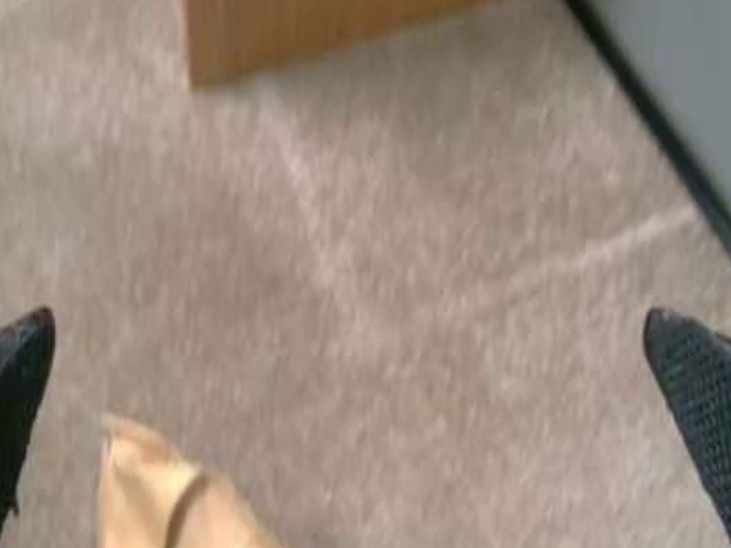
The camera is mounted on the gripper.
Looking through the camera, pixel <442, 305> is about 17.8 in away.
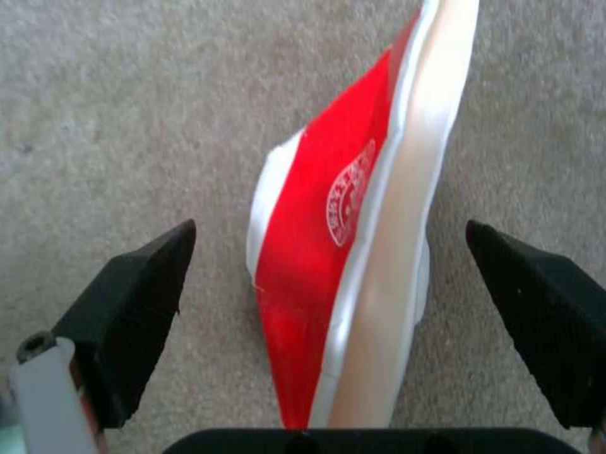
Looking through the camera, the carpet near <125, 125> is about 7.4 in away.
